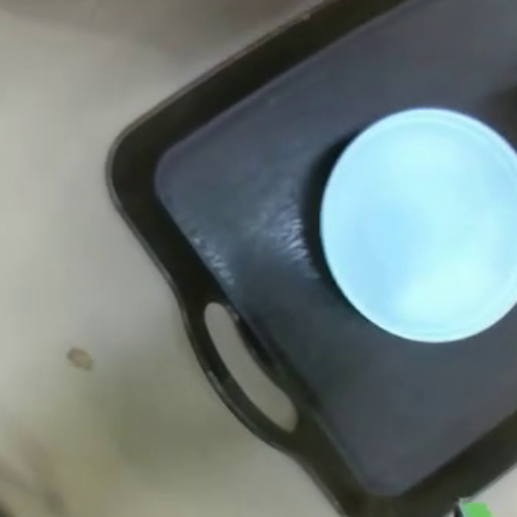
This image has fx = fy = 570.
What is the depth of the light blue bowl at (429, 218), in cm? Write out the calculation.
Physical span ≈ 11.4 cm
Opposite edges: (431, 109), (431, 342)
Span in the image = 342 - 109 = 233 px
Distance from the camera = focal length * physical span / span in the image = 570 * 11.4 / 233 = 27.9 cm
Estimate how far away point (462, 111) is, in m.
0.311
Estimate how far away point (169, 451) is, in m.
0.335
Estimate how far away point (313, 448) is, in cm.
32.3
